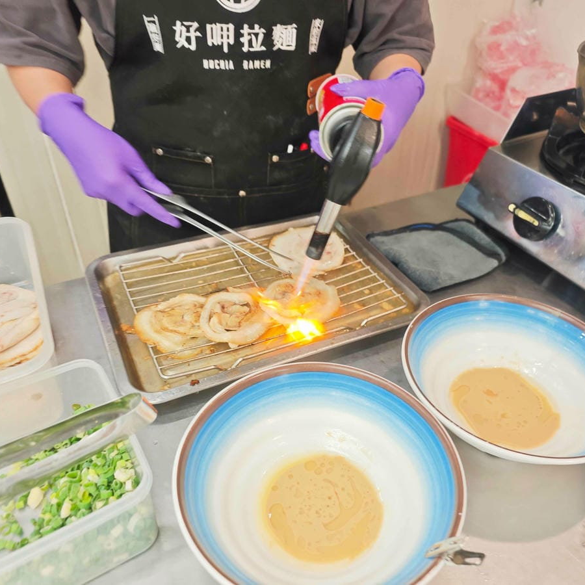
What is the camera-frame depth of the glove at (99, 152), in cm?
66.5
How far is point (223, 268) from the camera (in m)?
0.617
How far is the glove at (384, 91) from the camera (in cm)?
61.9
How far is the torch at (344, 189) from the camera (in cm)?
54.1
